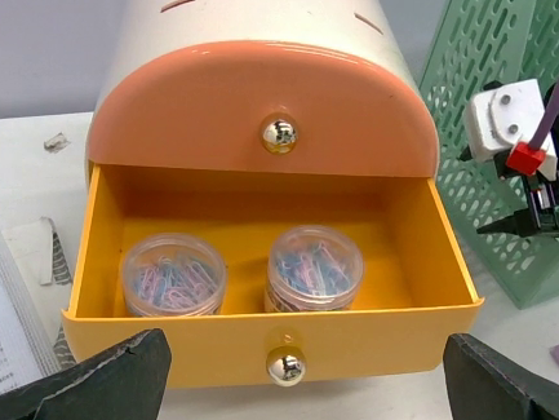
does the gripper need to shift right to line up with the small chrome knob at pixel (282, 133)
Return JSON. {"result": false}
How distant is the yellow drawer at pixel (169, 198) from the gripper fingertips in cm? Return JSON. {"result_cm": 27.6}
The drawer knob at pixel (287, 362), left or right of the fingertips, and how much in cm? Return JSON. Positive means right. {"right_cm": -1.4}
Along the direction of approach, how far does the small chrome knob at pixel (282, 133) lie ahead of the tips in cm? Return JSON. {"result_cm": 16.2}
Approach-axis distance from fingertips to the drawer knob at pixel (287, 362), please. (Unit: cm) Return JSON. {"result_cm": 6.3}
